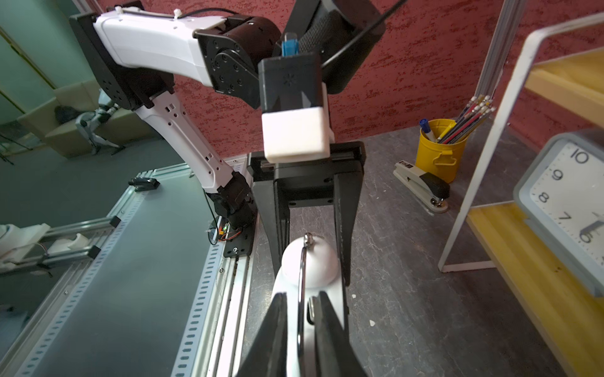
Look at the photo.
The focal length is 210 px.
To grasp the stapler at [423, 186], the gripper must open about 6 centimeters.
